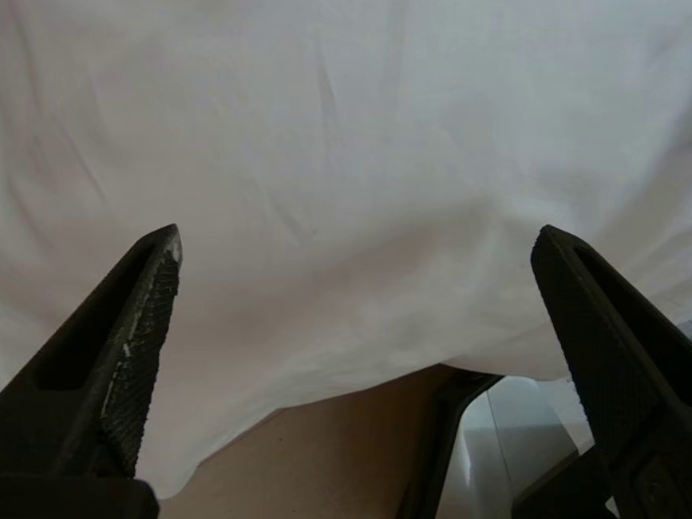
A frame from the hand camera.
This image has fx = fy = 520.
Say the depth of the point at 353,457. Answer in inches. It's roughly 26 inches from the lens.
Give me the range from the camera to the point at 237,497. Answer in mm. I'd say 616 millimetres.
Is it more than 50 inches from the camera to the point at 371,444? no
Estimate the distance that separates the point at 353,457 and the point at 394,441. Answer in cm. ~6 centimetres
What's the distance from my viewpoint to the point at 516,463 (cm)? That's 44 centimetres.
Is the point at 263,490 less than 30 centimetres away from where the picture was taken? no
